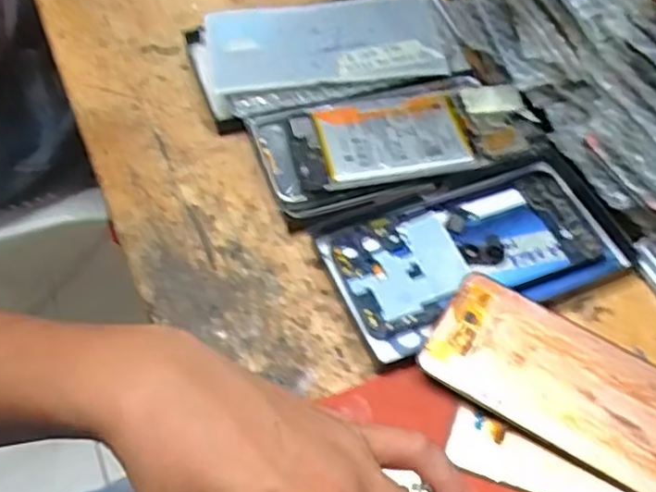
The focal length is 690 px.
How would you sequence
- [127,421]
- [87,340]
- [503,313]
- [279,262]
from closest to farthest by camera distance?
[127,421]
[87,340]
[503,313]
[279,262]

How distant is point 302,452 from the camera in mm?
268

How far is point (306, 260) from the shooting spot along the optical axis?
42.3 cm

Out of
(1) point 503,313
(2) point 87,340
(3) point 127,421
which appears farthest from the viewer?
(1) point 503,313

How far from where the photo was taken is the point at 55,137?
2.445 ft

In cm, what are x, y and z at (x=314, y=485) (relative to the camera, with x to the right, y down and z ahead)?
(-0.5, 9.2, 25.8)

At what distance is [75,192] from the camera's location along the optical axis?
798mm

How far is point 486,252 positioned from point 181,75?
0.846ft

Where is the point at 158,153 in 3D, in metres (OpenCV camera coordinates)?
(-0.113, -0.061, 0.471)

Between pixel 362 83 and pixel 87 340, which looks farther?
pixel 362 83

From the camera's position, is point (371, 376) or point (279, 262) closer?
point (371, 376)

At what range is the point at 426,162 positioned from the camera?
0.434 m

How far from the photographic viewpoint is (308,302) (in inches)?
15.91

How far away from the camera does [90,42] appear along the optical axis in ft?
1.758

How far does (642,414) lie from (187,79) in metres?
0.375

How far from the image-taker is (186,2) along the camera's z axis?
0.565 meters

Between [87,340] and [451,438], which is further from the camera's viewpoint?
[451,438]

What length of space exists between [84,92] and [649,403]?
41.8 centimetres

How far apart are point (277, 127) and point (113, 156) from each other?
110 mm

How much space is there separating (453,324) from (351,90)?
19.1 cm

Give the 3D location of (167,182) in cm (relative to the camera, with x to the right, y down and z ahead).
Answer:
(-10.3, -4.1, 45.6)

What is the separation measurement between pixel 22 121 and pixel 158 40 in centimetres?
27.8

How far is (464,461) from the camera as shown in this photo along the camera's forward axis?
1.112 feet
